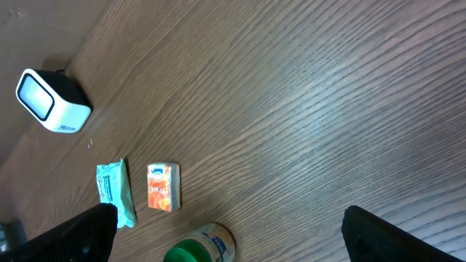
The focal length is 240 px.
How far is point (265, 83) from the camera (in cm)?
32.0
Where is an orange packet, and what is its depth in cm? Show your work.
Location: (162, 171)
Opposite edges: (164, 163), (164, 209)
Span in pixels = 209 - 163 = 46 px
Actual span: about 7.7 cm
Depth = focal length * actual span / span in pixels = 240 * 7.7 / 46 = 40.2 cm
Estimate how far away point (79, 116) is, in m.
0.50
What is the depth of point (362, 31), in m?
0.26
